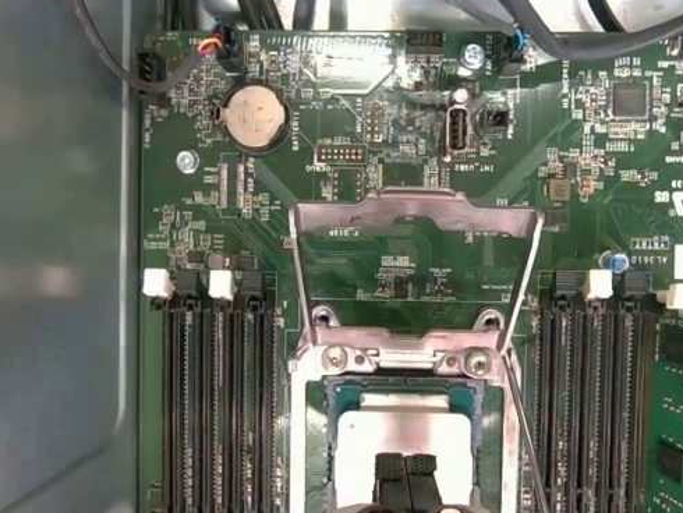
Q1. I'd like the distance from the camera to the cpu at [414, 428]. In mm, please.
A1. 174mm

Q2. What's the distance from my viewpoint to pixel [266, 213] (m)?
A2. 0.187m

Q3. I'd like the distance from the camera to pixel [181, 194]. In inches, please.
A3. 7.5in

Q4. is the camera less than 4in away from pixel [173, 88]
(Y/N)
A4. N

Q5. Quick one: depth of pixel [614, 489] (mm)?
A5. 174mm

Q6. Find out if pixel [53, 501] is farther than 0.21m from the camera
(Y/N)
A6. N

